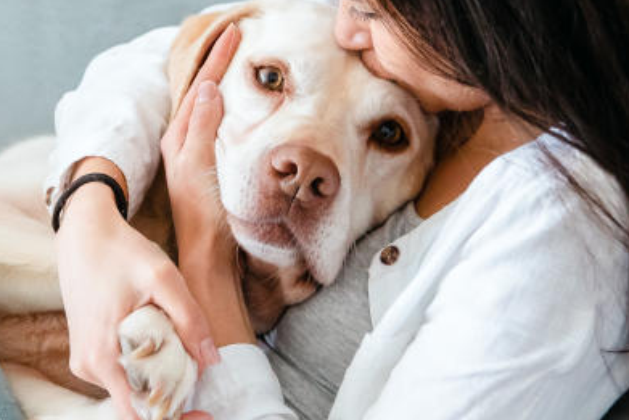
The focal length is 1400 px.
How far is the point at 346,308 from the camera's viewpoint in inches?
48.6

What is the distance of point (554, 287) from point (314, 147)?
0.93ft

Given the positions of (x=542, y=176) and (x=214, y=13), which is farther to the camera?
(x=214, y=13)

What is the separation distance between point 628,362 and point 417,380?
0.16 m

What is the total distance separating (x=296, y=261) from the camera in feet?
4.02

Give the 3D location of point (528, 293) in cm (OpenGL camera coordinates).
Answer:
(15, -6, -99)

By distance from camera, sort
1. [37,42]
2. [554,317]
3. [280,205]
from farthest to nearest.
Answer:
1. [37,42]
2. [280,205]
3. [554,317]

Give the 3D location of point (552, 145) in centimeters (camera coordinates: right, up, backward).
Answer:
(18, 5, -105)

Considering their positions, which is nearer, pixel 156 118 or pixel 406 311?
pixel 406 311

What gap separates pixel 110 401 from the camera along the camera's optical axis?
1.15 meters

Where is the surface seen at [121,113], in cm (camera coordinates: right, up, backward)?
(-18, 9, -132)

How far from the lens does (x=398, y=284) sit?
46.7 inches

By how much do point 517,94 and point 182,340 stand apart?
0.33 meters

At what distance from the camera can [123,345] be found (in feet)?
3.60

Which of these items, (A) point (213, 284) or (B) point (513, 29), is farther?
(A) point (213, 284)

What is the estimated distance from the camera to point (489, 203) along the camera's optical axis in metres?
1.06

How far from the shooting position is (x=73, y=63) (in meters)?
1.70

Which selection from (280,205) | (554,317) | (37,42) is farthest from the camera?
(37,42)

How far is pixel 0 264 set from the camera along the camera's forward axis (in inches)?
51.3

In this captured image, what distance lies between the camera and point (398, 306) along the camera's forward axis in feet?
3.62

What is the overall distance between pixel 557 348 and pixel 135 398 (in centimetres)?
33

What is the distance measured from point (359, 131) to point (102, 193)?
9.2 inches

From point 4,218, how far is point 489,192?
55cm
